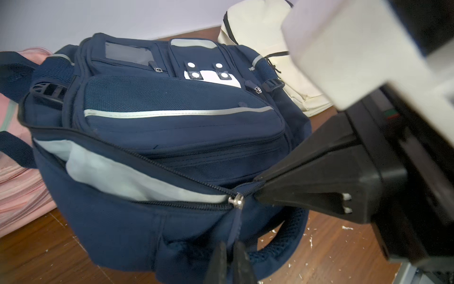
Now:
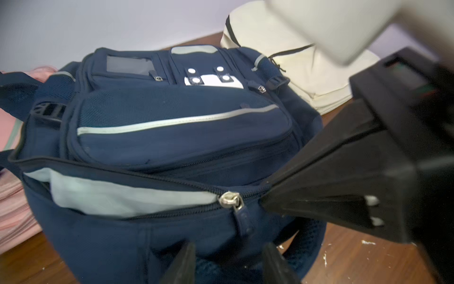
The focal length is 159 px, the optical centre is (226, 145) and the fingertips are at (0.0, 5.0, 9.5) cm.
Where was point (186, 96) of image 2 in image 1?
[187, 90]
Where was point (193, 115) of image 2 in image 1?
[195, 109]
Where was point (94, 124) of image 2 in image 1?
[99, 108]
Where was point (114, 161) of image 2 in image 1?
[123, 144]
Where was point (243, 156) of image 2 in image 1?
[240, 150]
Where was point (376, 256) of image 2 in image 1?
[353, 239]
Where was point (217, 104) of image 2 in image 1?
[217, 100]
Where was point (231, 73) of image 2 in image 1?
[229, 71]
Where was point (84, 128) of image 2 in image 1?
[90, 111]
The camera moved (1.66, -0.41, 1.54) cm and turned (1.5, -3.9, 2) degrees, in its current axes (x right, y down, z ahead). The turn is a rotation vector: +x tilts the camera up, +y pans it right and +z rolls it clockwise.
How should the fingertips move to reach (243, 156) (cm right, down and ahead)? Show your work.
In image 1: (240, 150)
Lens distortion: small
Corrected for the turn = (240, 150) rotated by (-1.5, 3.9, -2) degrees = (251, 154)
Disparity in x = 251 - 243 = 8 px, too small to triangulate
Depth by eye ~ 16.9 cm
Right of the camera ~ 1.8 cm
Down from the camera ~ 1.0 cm
Offset = (right, down, depth) - fingertips = (1.8, 1.0, 16.9) - (0.0, 5.0, 9.5) = (1.8, -4.0, 7.4) cm
Between the fingers? no
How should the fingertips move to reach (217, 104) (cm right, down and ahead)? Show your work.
In image 1: (217, 100)
Lens distortion: small
Corrected for the turn = (217, 100) rotated by (-1.5, 3.9, -2) degrees = (226, 105)
Disparity in x = 226 - 217 = 9 px, too small to triangulate
Depth by eye ~ 19.8 cm
Right of the camera ~ -1.0 cm
Down from the camera ~ -4.9 cm
Offset = (right, down, depth) - fingertips = (-1.0, -4.9, 19.8) - (0.0, 5.0, 9.5) = (-1.0, -9.9, 10.3) cm
Between the fingers? no
